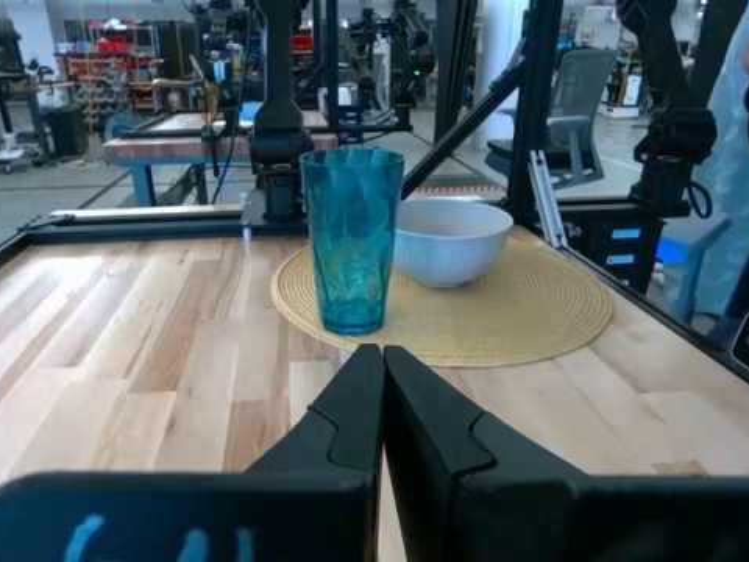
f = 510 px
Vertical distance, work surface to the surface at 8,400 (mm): 0
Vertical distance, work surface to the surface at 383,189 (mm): 141
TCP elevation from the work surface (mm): 185
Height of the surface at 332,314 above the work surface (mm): 19
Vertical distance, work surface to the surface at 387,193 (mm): 136
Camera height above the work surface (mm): 250
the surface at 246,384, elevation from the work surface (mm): 0
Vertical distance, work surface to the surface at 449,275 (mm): 25
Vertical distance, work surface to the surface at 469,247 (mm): 59
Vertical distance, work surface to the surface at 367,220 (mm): 116
